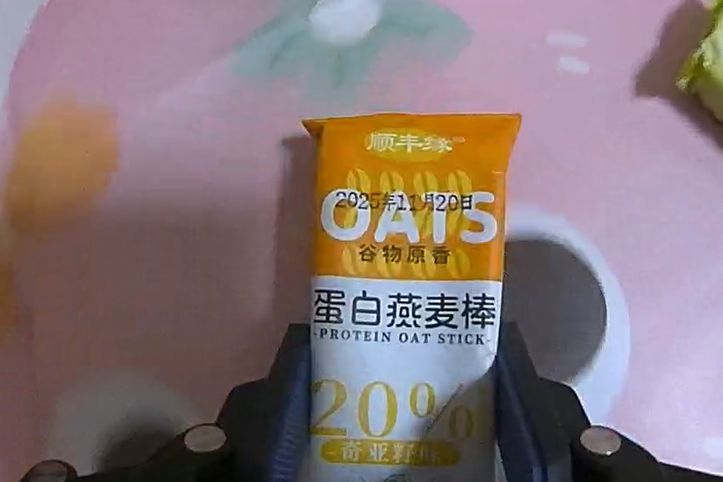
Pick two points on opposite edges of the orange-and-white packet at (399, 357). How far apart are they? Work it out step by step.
Actual span ~ 3.8 cm
Edge pixels: (312, 355), (493, 361)
Apparent span = sqrt((493 - 312)**2 + (361 - 355)**2) = 181 px
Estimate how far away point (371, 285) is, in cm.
11.1
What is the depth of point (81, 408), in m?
0.133
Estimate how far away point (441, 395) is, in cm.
10.4
